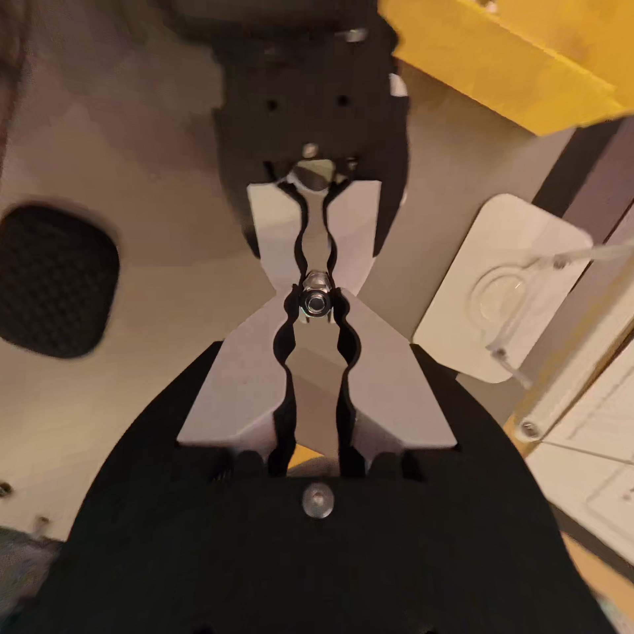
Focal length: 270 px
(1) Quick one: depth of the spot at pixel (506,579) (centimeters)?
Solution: 4.1 cm.
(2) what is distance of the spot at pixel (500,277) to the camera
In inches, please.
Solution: 13.5 in.
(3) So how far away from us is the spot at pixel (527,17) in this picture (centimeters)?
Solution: 27.7 cm.
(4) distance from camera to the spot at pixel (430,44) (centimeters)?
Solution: 24.3 cm.
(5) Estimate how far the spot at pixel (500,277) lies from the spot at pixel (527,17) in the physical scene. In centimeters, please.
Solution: 27.0 cm.
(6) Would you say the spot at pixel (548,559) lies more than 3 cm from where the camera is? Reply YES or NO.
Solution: YES.
